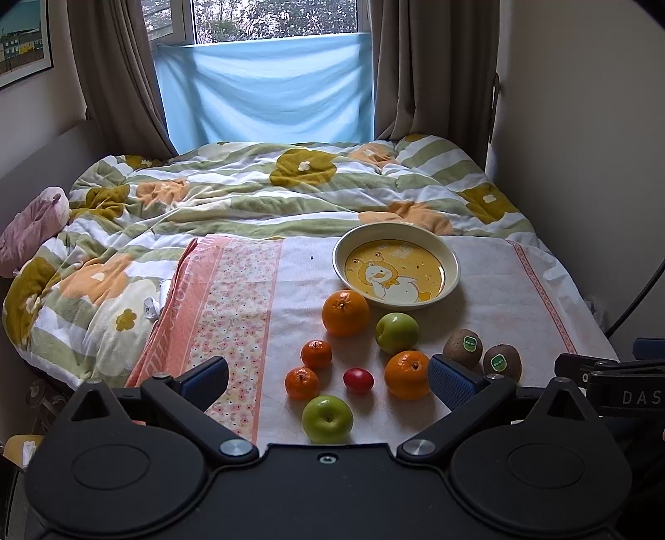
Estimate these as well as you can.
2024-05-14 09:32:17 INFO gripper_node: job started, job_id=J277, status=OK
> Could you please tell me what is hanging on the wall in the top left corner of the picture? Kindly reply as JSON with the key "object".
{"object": "framed picture"}
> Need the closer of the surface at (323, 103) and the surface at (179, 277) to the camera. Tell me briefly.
Looks like the surface at (179, 277).
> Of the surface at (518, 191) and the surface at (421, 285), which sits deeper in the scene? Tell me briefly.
The surface at (518, 191), it's more distant.
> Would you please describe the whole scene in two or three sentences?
A bed with a patterned duvet stands below a window with brown curtains and a light blue cloth covering its lower part. A cloth is spread over the near part of the bed, holding assorted fruit and a round dish with a cartoon animal inside. A dark gripper with two blue-padded fingers reaches in from the bottom of the picture.
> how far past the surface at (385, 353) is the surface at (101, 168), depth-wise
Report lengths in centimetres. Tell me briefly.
That's about 67.4 centimetres.
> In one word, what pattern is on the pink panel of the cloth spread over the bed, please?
Floral
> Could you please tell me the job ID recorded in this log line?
The job ID is J277.
